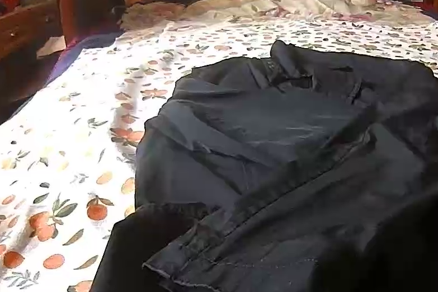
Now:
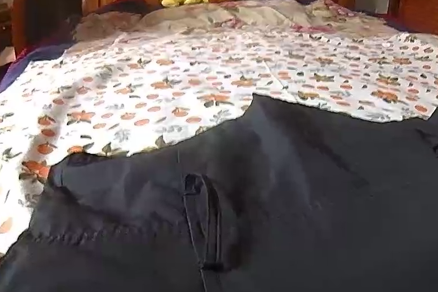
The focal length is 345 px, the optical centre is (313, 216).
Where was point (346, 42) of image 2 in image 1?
[387, 30]
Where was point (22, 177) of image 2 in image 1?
[114, 140]
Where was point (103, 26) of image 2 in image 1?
[149, 15]
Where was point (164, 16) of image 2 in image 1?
[209, 6]
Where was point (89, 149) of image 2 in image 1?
hidden
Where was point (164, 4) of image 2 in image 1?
out of view
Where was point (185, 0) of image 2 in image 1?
out of view
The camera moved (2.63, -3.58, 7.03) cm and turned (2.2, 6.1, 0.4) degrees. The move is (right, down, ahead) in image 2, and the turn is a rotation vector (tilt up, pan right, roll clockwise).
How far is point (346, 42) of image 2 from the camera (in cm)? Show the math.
In image 1: (387, 30)
Lens distortion: too large to triangulate
Depth ≈ 96.4 cm
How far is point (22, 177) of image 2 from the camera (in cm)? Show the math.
In image 1: (114, 140)
Lens distortion: too large to triangulate
Depth ≈ 25.7 cm
